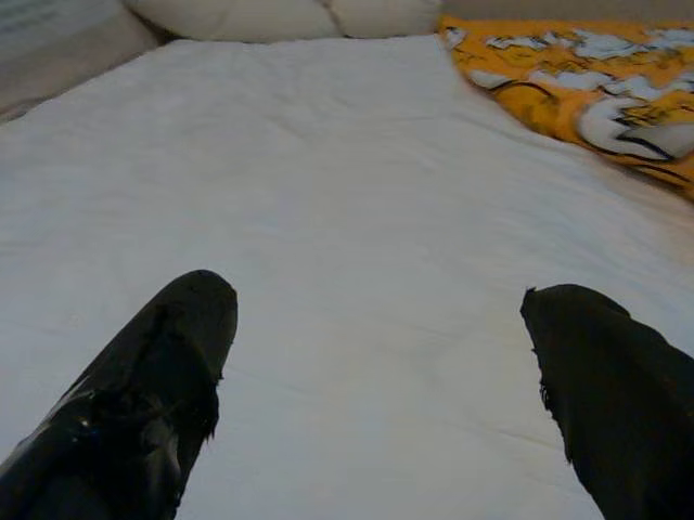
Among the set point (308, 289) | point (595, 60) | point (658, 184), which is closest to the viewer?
point (308, 289)

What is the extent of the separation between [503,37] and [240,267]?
0.831 metres

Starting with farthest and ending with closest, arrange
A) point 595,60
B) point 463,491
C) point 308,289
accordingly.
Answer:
point 595,60 > point 308,289 > point 463,491

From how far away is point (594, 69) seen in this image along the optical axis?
748 mm

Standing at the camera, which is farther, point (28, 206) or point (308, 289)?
point (28, 206)

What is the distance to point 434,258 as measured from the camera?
1.243ft

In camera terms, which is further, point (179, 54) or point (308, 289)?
point (179, 54)

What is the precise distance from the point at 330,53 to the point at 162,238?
25.91 inches

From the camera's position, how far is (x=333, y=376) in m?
0.288

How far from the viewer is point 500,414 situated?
26.3cm

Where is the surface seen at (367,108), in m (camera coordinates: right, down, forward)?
(0.029, -0.222, 0.669)

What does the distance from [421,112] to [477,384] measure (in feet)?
1.545

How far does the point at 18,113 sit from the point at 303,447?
75.8 cm

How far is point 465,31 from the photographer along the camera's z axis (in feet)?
3.136

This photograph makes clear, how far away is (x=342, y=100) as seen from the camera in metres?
0.703

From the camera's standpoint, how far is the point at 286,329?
1.052 ft

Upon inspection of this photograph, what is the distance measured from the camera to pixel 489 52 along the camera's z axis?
85.0 cm

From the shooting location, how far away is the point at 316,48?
95.1 centimetres

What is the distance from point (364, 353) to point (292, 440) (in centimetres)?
7.5

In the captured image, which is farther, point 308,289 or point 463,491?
point 308,289

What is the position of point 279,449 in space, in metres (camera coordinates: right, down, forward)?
(-0.040, 0.112, 0.253)

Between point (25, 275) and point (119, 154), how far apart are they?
244mm

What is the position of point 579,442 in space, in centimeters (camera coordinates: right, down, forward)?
(4.2, 3.4, 7.9)
